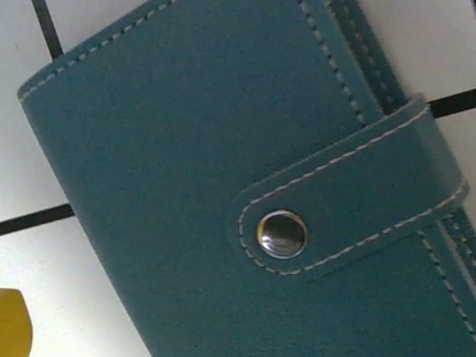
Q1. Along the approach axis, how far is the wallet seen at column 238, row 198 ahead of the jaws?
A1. ~1.8 cm.

